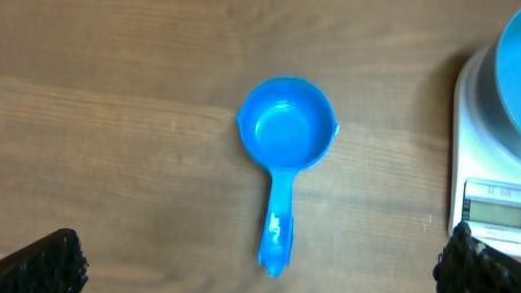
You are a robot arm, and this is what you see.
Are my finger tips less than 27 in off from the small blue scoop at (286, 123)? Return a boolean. true
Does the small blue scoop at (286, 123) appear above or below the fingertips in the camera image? above
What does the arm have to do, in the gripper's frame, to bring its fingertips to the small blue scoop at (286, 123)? right: 0.7 in, then down: 4.3 in, then forward: 11.1 in
